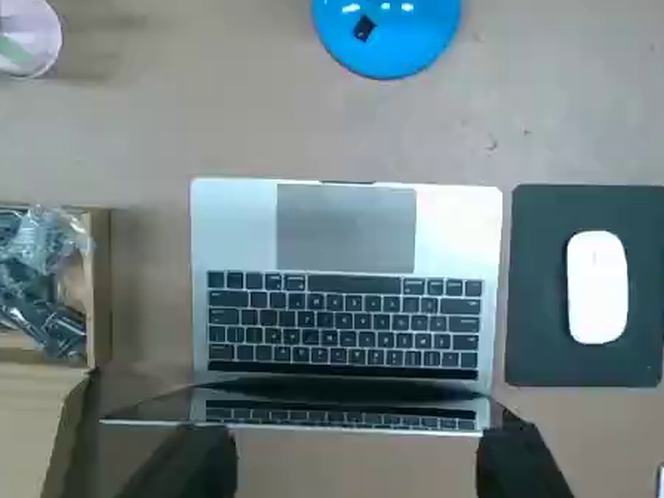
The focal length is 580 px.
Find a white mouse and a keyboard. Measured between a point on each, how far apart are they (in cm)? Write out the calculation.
White mouse: at (599, 303), depth ≈ 55.8 cm
Keyboard: at (392, 326), depth ≈ 58.1 cm
Offset in the image plane ≈ 20.4 cm
Depth offset = 58.1 - 55.8 = 2.3 cm
Straight-line distance = √(offset in the image plane² + depth offset²) = √(20.4² + 2.3²) = 20.5 cm
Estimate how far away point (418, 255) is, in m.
0.570
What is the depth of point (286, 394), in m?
0.519
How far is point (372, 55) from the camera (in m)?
0.537
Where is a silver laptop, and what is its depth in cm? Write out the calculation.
Position in the image: (325, 280)
Opposite edges: (193, 278), (497, 290)
Apparent span = √((497 - 193)² + (290 - 278)²) = 304 px
Physical span ≈ 30.4 cm
Depth = focal length × physical span / apparent span = 580 × 30.4 / 304 = 58.0 cm
